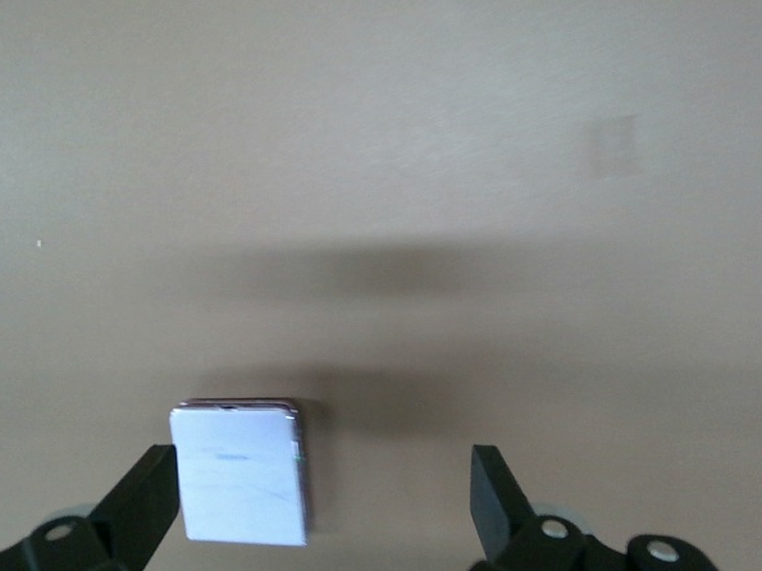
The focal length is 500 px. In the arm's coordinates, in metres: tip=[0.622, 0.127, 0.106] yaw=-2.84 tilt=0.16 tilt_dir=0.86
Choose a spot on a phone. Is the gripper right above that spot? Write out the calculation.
Phone: at (240, 448)
Spot straight below the gripper: (365, 345)
Offset right in the image ≈ -0.071 m
Offset up in the image ≈ -0.057 m
Image right, in the arm's axes = (cos(yaw), sin(yaw)) = (cos(-2.84), sin(-2.84)) = (-0.955, -0.297)
Image up, in the arm's axes = (-sin(yaw), cos(yaw)) = (0.297, -0.955)
Move = offset right · image right + offset up · image up = -0.071 · (-0.955, -0.297) + (-0.057) · (0.297, -0.955) = (0.051, 0.076) m
New position = tip + move = (0.622, 0.127) + (0.051, 0.076) = (0.673, 0.203) m
Length of the move = √(0.051² + 0.076²) = 0.092 m
Lined up (within 0.02 m)? 0.092 ≥ 0.02, so no
